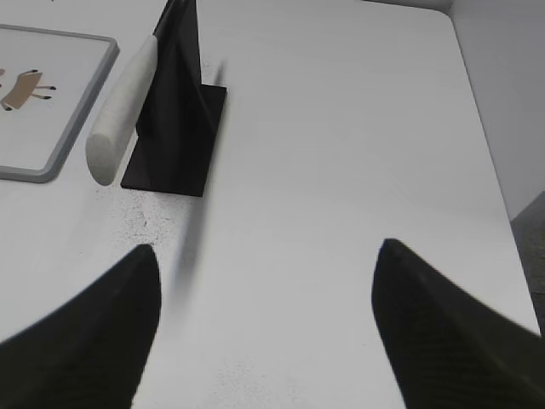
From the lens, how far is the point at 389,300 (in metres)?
0.109

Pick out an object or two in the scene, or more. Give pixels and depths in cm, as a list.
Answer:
- handle (123, 111): 26.0 cm

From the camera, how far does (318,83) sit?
51.7cm

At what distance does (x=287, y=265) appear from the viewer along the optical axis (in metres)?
0.372

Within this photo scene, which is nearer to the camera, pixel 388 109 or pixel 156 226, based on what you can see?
pixel 156 226

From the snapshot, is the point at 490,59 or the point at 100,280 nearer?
the point at 100,280

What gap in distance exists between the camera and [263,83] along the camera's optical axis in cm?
50.9

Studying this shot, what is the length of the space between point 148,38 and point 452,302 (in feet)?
0.982

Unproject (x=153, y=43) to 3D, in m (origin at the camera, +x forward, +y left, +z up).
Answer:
(0.314, 0.090, 0.109)

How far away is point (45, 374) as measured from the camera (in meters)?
0.063

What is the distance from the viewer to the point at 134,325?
0.323 ft

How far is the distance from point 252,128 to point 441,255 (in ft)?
0.766

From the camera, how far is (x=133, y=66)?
0.287m

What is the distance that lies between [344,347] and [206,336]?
0.110 metres

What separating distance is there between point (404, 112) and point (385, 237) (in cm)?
17.9

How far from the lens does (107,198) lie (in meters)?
0.396

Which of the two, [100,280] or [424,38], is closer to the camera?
[100,280]

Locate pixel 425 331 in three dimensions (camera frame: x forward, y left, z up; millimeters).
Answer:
(89, -32, -30)
